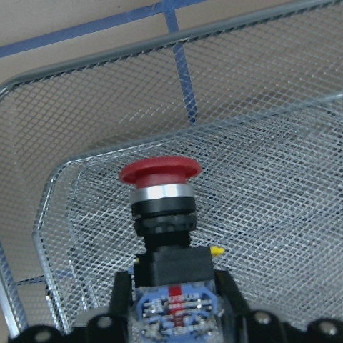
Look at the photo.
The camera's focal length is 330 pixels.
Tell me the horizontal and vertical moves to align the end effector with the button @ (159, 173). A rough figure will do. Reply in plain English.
0.01 meters to the left and 0.06 meters up.
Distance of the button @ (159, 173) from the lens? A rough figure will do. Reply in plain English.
0.15 meters or so.
